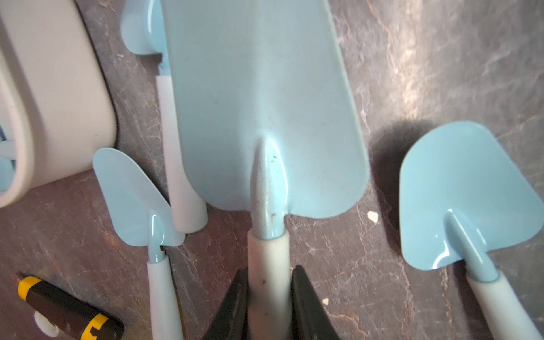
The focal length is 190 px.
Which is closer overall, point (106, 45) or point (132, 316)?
point (106, 45)

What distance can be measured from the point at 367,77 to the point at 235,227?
13.9 cm

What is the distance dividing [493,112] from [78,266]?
38.4cm

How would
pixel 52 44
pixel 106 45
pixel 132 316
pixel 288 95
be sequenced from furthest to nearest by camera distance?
pixel 132 316 > pixel 106 45 > pixel 52 44 > pixel 288 95

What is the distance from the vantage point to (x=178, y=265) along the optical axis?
184 millimetres

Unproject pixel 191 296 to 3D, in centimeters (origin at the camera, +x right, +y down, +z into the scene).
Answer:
(-7.8, 12.0, 19.0)

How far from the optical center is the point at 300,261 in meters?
0.155

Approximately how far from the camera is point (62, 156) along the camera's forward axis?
129 millimetres

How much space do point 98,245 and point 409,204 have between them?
0.284 m

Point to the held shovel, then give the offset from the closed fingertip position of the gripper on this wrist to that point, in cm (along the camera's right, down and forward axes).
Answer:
(265, 102), offset (-0.2, -7.5, -1.8)

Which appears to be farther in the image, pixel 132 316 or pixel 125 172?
pixel 132 316

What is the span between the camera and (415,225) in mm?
120

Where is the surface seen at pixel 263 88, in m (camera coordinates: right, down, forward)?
(-0.003, -0.030, 0.077)

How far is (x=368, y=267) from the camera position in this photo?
14.4cm

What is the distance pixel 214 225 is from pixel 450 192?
166 millimetres

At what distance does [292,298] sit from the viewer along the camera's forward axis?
0.262ft

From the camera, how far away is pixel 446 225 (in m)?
0.122

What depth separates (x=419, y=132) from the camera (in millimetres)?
117
